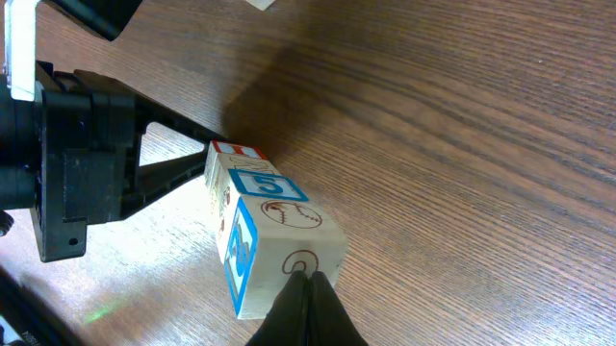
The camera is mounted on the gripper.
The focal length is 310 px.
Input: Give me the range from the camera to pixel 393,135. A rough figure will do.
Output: 17 cm
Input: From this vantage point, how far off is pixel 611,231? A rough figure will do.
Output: 13 cm
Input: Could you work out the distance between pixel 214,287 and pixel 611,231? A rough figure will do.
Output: 23 cm
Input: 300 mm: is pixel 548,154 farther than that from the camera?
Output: no
